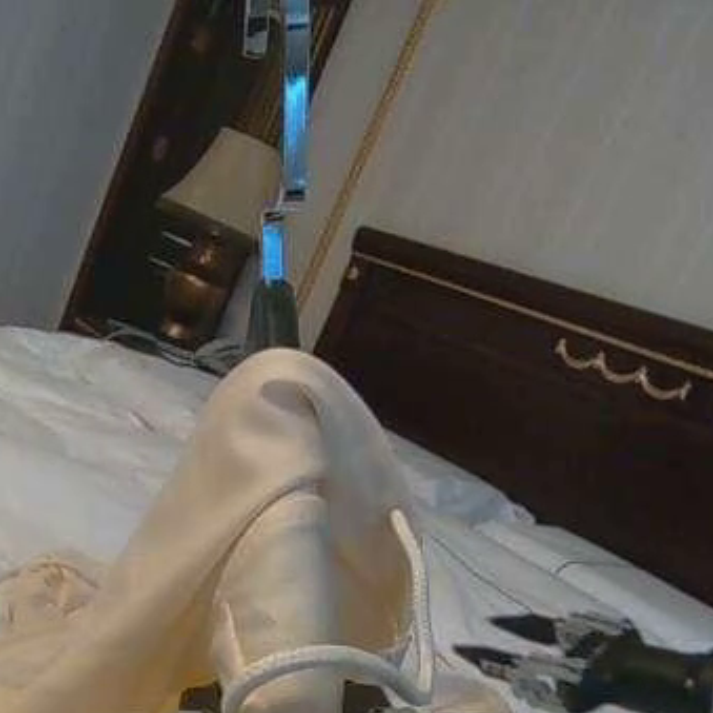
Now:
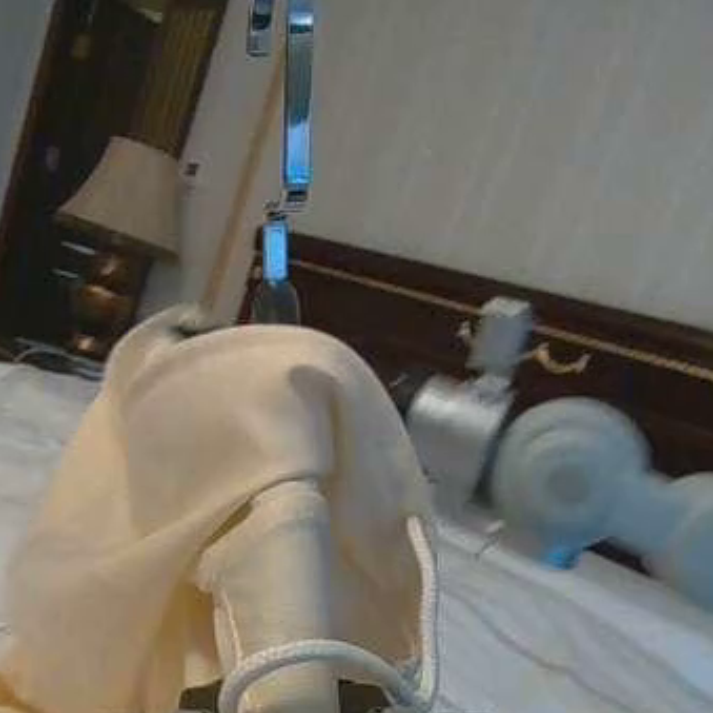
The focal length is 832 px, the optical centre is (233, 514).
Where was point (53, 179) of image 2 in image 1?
[159, 168]
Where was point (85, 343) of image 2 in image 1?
[174, 330]
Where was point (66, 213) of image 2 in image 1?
[168, 200]
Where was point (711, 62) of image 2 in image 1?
out of view
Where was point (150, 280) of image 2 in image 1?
[244, 273]
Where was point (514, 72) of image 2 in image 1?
[641, 85]
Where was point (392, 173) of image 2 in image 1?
[501, 182]
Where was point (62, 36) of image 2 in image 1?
[182, 28]
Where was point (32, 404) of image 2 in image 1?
[116, 379]
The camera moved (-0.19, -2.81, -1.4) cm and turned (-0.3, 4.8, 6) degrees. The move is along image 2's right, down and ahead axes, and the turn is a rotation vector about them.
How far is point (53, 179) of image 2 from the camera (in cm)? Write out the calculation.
Match in image 1: (159, 168)
Lens distortion: small
Corrected for the turn = (159, 168) rotated by (0.3, -4.8, -6) degrees = (51, 172)
Disparity in y = 172 - 179 = -7 px, too small to triangulate
Depth ≈ 370.3 cm
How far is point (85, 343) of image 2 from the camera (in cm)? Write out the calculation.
Match in image 1: (174, 330)
Lens distortion: small
Corrected for the turn = (174, 330) rotated by (0.3, -4.8, -6) degrees = (84, 334)
Disparity in y = 334 - 343 = -9 px, too small to triangulate
Depth ≈ 285.9 cm
